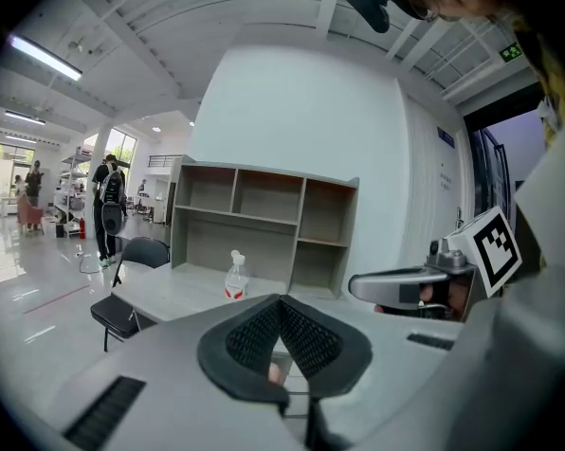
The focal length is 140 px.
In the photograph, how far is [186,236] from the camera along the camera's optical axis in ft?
2.427

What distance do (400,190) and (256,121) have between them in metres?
0.991

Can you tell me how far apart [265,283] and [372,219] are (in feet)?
2.343

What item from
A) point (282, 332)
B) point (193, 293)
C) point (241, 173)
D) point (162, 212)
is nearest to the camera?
point (282, 332)

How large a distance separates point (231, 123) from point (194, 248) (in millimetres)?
775

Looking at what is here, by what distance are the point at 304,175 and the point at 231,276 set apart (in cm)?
50.0

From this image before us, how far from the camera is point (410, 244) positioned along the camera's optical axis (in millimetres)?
797

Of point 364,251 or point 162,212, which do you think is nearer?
point 364,251

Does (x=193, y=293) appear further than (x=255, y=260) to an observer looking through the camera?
No

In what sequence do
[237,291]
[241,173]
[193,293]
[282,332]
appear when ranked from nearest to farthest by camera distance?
[282,332] < [237,291] < [193,293] < [241,173]

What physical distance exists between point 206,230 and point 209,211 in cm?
18.7

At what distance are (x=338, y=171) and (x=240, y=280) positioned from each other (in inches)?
29.18

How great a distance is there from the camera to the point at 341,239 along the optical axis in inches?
28.59

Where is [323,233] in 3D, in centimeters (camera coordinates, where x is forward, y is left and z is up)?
(77.2, -22.8, -4.4)

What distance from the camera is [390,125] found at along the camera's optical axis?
0.733m

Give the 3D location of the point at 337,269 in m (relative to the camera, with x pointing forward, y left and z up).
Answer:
(0.708, -0.292, -0.232)

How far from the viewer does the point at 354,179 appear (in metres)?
0.658

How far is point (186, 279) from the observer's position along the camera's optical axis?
58.2cm

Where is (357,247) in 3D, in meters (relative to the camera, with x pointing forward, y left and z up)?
(0.783, -0.444, -0.131)

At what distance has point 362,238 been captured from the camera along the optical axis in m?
0.780

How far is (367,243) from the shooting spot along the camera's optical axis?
78.3cm

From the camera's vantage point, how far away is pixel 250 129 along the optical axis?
724mm

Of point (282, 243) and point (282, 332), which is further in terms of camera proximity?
point (282, 243)
